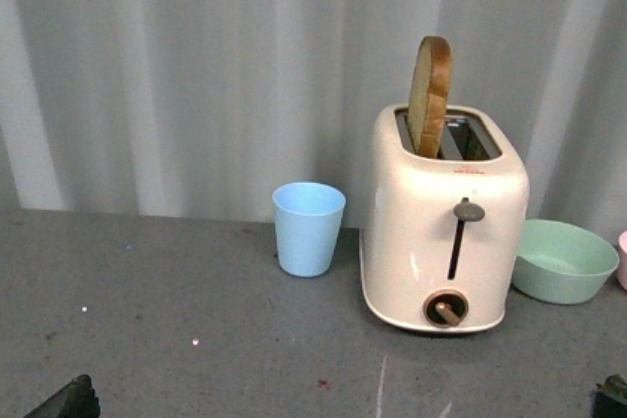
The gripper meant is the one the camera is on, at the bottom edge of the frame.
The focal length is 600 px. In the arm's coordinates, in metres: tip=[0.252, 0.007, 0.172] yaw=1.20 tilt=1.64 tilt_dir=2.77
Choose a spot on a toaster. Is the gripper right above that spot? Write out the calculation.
Toaster: pixel (440, 237)
Going straight down, the gripper lands: below the picture
Offset right in the picture: about 0.125 m
Offset up in the picture: about 0.388 m
Picture right, in the arm's axes = (cos(yaw), sin(yaw)) = (cos(1.20), sin(1.20)) = (0.362, 0.932)
Picture up, in the arm's axes = (-sin(yaw), cos(yaw)) = (-0.932, 0.362)
Move = offset right * picture right + offset up * picture up = 0.125 * (0.362, 0.932) + 0.388 * (-0.932, 0.362) = (-0.316, 0.257) m
New position = tip + move = (0.252, 0.007) + (-0.316, 0.257) = (-0.064, 0.264) m
Length of the move = sqrt((-0.316)^2 + 0.257^2) = 0.407 m
Lined up (within 0.02 m)? 0.407 >= 0.02, so no
